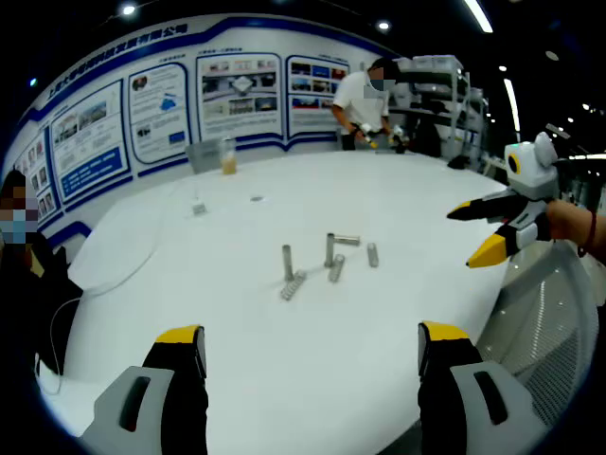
Q: The spot at x=147, y=165 and the spot at x=169, y=282: which is further from the camera?
A: It's the spot at x=147, y=165.
Q: What distance is the spot at x=423, y=234 from the camera at in cm?
A: It's roughly 39.3 cm from the lens.
Q: Give me the depth of the spot at x=151, y=312. Give it in cm.
A: About 21.9 cm from the camera.
